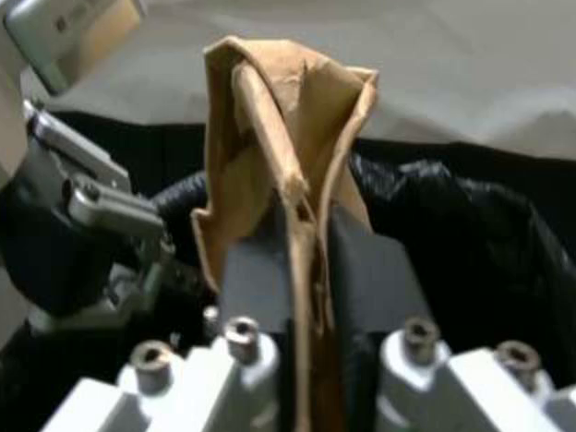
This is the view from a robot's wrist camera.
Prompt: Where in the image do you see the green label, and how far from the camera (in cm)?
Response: no green label visible

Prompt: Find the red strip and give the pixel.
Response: red strip not visible

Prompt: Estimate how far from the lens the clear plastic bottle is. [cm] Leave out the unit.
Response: not found

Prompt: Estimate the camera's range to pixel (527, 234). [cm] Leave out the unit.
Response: 16.1

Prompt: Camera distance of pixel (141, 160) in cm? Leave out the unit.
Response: 44.5

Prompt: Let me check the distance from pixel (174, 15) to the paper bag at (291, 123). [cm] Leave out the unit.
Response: 29.4

